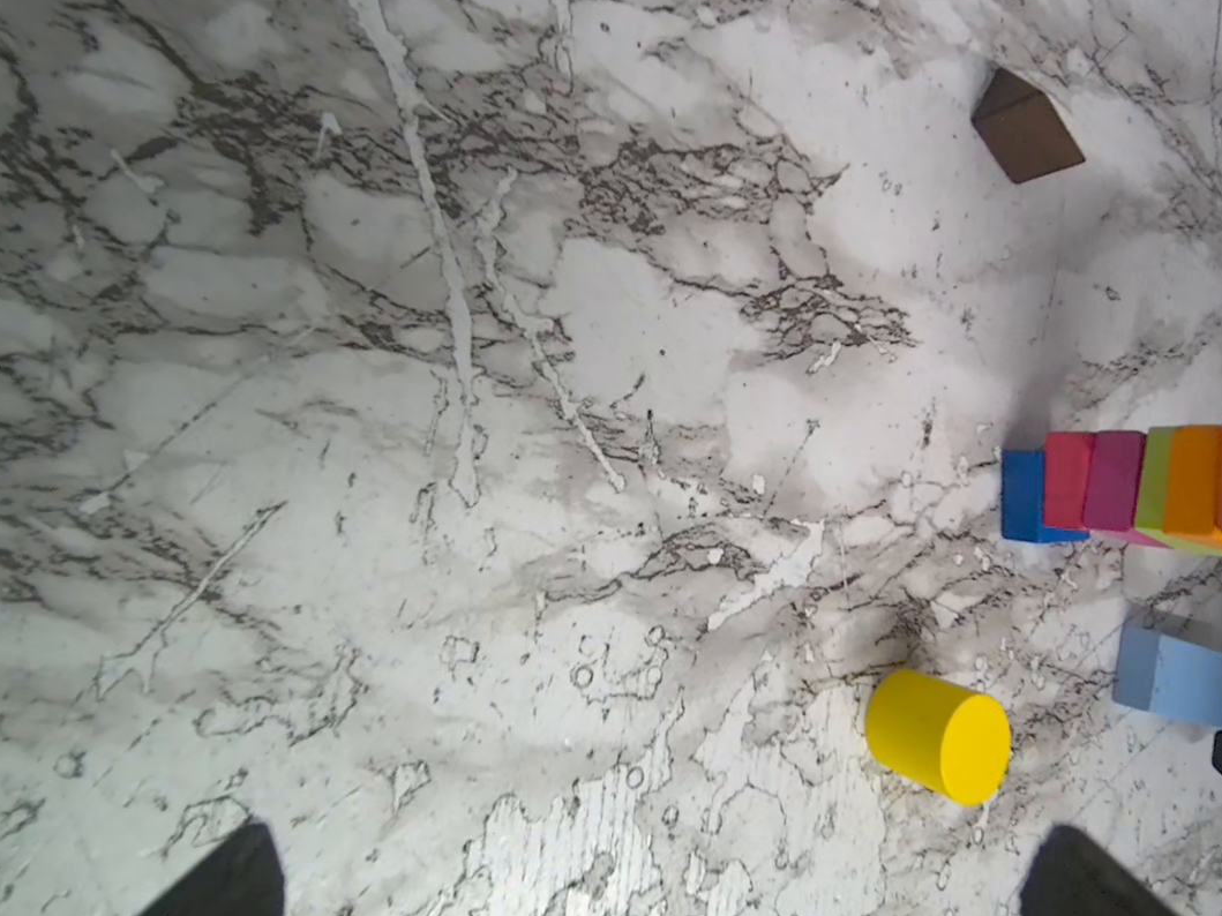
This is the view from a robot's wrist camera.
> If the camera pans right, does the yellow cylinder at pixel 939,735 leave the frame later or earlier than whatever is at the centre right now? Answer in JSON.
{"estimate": "later"}
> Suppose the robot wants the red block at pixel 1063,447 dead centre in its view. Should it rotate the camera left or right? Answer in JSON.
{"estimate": "right"}
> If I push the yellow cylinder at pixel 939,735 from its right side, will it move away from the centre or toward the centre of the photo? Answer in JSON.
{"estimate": "toward the centre"}
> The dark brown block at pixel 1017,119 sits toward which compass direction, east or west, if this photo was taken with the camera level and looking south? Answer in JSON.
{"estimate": "west"}
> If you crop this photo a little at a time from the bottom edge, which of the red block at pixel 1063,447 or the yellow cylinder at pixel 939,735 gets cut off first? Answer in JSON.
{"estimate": "the yellow cylinder"}
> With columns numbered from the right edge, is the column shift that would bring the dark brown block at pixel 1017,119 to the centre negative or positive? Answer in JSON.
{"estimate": "positive"}
